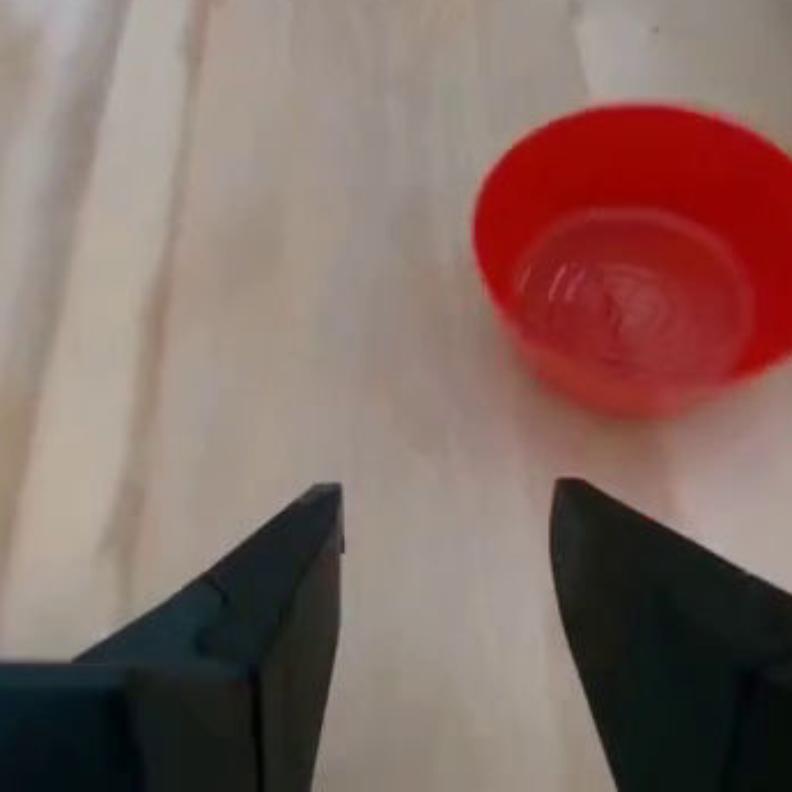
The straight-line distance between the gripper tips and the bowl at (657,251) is 21.5 cm.
